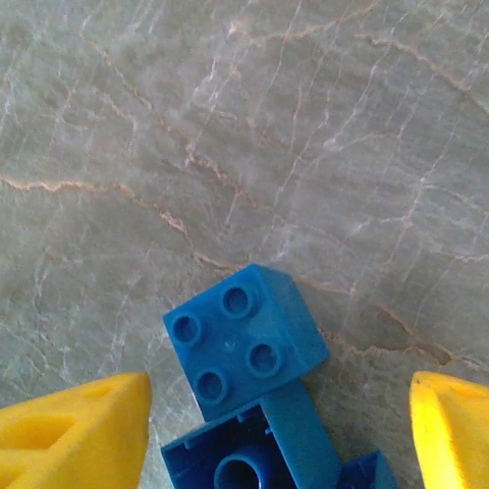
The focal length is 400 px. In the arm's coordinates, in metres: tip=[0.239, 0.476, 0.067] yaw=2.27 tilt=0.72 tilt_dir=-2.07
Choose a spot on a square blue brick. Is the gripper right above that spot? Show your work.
Square blue brick: at (245, 336)
Going straight down, the gripper lands at: (289, 386)
Error right in the picture: about -0.012 m
Error up in the picture: about 0.011 m
Picture right, in the arm's axes = (cos(yaw), sin(yaw)) = (cos(2.27), sin(2.27)) = (-0.644, 0.765)
Picture up, in the arm's axes = (-sin(yaw), cos(yaw)) = (-0.765, -0.644)
Move = error right * picture right + error up * picture up = -0.012 * (-0.644, 0.765) + 0.011 * (-0.765, -0.644) = (-0.001, -0.016) m
Target = tip + move = (0.239, 0.476) + (-0.001, -0.016) = (0.238, 0.460) m
Length of the move = sqrt((-0.001)^2 + (-0.016)^2) = 0.016 m
Lined up (within 0.02 m)? 0.016 < 0.02, so yes
